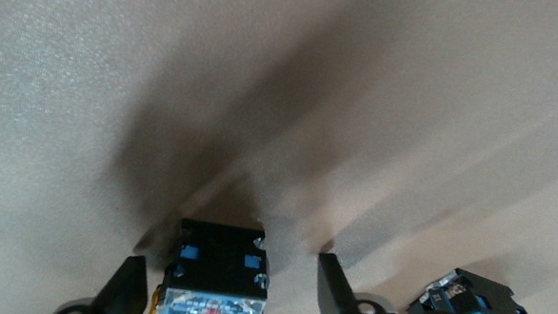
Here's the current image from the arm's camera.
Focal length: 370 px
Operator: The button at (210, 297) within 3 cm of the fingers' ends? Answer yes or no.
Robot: no
